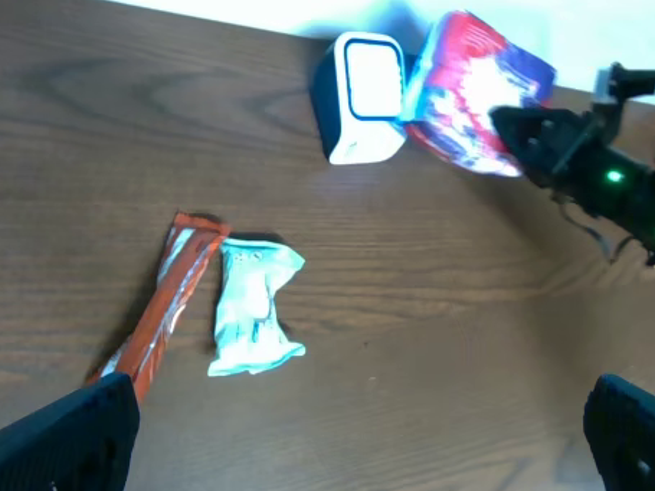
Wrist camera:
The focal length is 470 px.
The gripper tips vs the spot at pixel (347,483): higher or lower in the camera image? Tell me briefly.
In the camera image, the gripper tips appear higher than the spot at pixel (347,483).
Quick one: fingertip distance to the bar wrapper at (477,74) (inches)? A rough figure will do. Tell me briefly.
Distance is 16 in.
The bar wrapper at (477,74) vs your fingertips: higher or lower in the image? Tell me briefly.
In the image, the bar wrapper at (477,74) appears higher than the fingertips.
